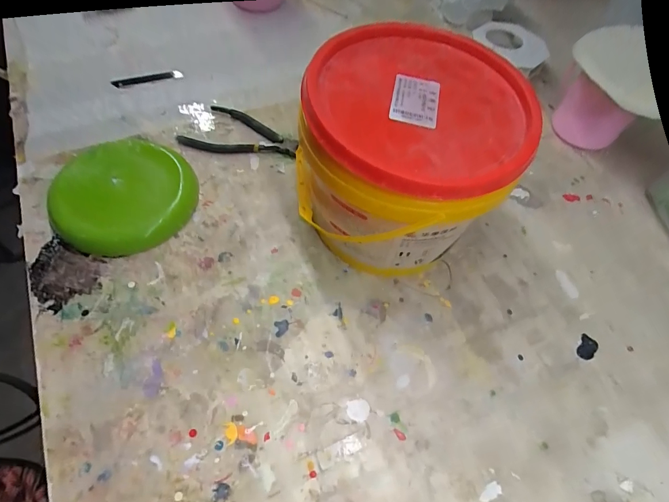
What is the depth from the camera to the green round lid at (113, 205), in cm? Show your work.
Opposite edges: (47, 197), (199, 197)
Physical span parallel to the image plane ≈ 17.2 cm
Span in pixels = 199 - 47 = 152 px
Focal length ≈ 390 px
Distance = focal length * physical span / span in pixels = 390 * 17.2 / 152 = 44.1 cm
